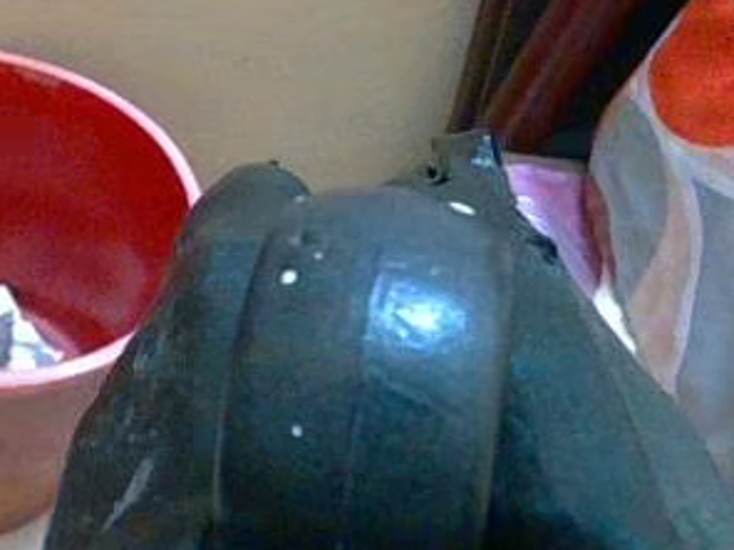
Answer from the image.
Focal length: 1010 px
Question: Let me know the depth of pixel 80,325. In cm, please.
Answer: Around 79.9 centimeters.

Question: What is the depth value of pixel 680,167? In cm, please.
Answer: Around 56.2 centimeters.

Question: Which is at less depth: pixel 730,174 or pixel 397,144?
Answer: Pixel 730,174.

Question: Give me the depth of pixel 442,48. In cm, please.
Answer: Around 77.0 centimeters.

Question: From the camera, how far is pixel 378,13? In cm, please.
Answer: Around 73.3 centimeters.

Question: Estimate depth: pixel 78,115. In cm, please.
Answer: Around 68.8 centimeters.

